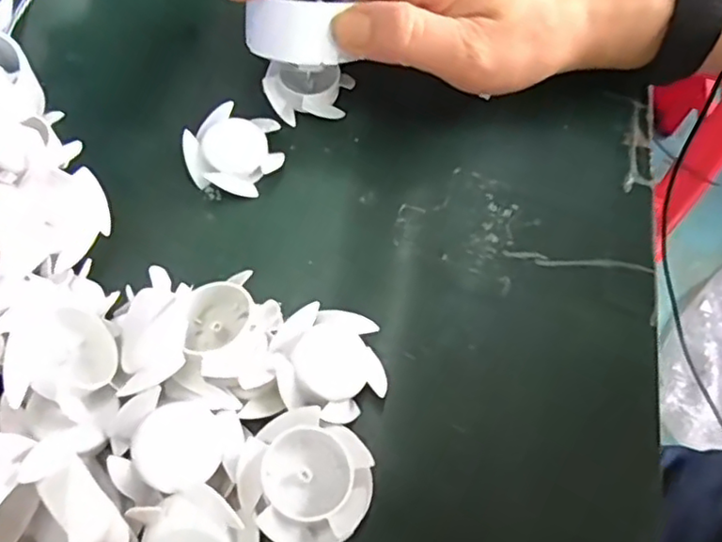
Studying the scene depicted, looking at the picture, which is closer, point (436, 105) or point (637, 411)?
point (637, 411)

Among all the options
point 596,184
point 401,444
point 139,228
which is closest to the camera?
point 401,444

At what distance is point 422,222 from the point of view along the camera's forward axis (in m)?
0.258

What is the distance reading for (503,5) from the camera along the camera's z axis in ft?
0.783

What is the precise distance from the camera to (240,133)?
0.858ft

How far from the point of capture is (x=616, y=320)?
25.0cm

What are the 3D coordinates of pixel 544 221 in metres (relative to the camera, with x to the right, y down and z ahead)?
(0.078, -0.021, 0.268)

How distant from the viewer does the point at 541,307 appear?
25.0cm

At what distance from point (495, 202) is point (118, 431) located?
0.174 meters

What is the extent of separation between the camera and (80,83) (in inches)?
10.99

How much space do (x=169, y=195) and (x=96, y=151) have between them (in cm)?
3.9

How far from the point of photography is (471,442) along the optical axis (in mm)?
225

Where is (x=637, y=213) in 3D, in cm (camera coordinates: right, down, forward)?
(11.9, -2.5, 27.4)

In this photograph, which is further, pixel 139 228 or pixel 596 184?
pixel 596 184

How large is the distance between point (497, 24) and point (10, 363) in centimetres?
20.7

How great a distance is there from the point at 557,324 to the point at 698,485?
250 mm

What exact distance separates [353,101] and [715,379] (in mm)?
952

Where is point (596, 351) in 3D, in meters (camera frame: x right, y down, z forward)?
(0.090, 0.031, 0.241)

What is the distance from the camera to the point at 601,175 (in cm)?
28.2

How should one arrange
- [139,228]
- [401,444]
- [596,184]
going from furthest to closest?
[596,184], [139,228], [401,444]

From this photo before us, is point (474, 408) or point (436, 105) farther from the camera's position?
point (436, 105)

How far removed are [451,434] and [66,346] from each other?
136 millimetres

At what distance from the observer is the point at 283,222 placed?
0.851ft
